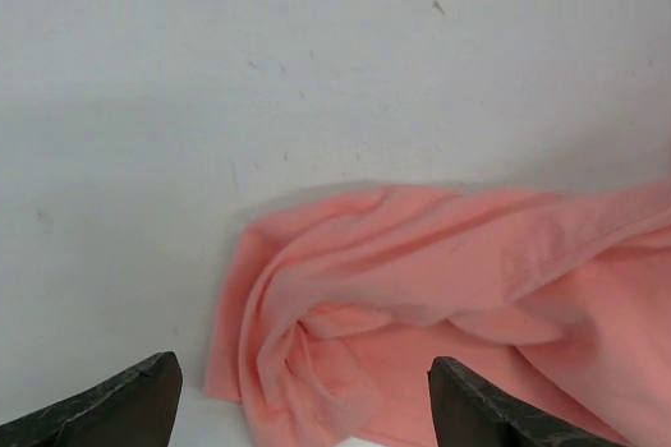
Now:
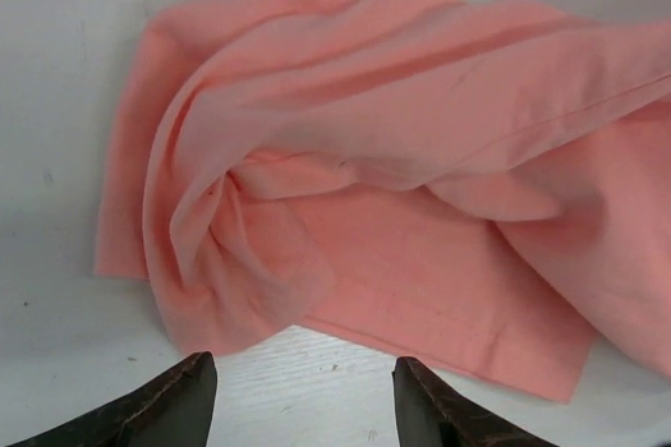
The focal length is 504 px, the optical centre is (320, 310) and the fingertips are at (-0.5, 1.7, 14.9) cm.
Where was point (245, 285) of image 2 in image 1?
[313, 404]
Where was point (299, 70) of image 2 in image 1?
[344, 251]
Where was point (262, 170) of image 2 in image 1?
[322, 318]
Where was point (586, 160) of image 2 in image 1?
[572, 293]
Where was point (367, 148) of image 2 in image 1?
[393, 299]
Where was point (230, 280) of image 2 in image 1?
[301, 400]
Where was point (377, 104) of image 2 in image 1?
[396, 270]
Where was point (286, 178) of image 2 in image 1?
[339, 322]
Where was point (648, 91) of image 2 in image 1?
[598, 243]
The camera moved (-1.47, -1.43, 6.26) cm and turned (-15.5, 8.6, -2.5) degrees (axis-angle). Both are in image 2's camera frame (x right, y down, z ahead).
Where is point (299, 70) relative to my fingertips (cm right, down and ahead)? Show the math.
Same point in image 1: (344, 251)
Lens distortion: small, but the point shifts too little to triangulate reliably
Depth by eye: about 16.1 cm
Right of the camera = (x - centre x) * depth / focal length = (299 - 320) * 16.1 / 504 = -0.7 cm
Down from the camera = (y - centre y) * depth / focal length = (70 - 310) * 16.1 / 504 = -7.7 cm
Offset = (right, down, depth) - fingertips = (-0.7, -7.7, 16.1) - (-0.5, 1.7, 14.9) = (-0.2, -9.4, 1.2) cm
Between the fingers? no
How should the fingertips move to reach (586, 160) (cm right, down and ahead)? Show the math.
Same point in image 1: (572, 293)
Lens distortion: small
Without the rotation = (572, 293) rotated by (15.5, -8.6, 2.5) degrees = (495, 167)
Disparity in x = 495 - 586 = -91 px
Pixels from centre = 495 - 320 = 175 px
Depth = (focal length * move right - pixels from centre * move ahead) / disparity = (504 * (-1.47) - 175 * 6.26) / (-91) = (-740.88 - 1095.5) / (-91) = -1836.38 / (-91) = 20.2 cm
Right of the camera: about 10.8 cm
Down from the camera: about -6.1 cm
Offset = (right, down, depth) - fingertips = (10.8, -6.1, 20.2) - (-0.5, 1.7, 14.9) = (11.3, -7.8, 5.3) cm
Between the fingers? no
